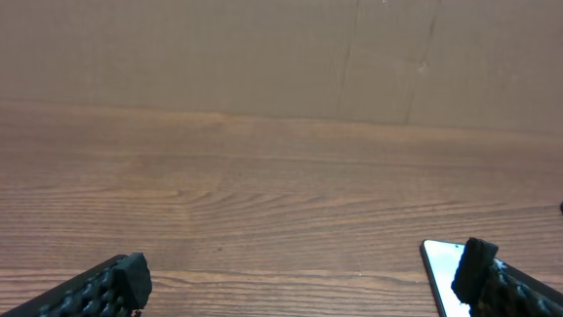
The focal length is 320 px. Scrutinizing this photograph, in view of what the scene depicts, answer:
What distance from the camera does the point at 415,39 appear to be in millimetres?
569

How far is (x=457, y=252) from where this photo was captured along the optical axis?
0.33m

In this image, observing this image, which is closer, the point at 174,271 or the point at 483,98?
the point at 174,271

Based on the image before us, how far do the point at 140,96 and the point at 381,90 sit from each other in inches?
17.99

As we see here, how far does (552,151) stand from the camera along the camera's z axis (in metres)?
0.59

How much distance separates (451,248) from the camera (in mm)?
332

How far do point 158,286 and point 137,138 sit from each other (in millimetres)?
291

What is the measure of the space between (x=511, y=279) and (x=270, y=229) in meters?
0.29

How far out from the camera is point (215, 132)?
54.5cm

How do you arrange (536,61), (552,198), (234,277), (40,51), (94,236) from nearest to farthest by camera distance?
(234,277)
(94,236)
(552,198)
(40,51)
(536,61)

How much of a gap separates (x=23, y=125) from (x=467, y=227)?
26.15 inches

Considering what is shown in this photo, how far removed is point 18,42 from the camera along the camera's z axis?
54.9 centimetres

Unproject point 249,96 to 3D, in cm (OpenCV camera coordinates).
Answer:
(-6.1, -11.9, 60.7)

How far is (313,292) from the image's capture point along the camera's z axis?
0.28 metres

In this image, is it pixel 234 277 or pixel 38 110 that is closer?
pixel 234 277

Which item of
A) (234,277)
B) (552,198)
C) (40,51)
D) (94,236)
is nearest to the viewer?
(234,277)

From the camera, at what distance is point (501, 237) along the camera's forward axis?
366 millimetres

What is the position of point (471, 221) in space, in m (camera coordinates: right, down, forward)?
(0.238, 0.079, 0.387)

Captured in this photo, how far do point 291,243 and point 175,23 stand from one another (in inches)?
16.79

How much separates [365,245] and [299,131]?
0.925 ft

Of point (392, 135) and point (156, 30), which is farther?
point (392, 135)

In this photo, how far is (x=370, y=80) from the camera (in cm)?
60.2

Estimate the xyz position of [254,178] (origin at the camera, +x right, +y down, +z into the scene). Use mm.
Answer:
(-37, 27, 436)
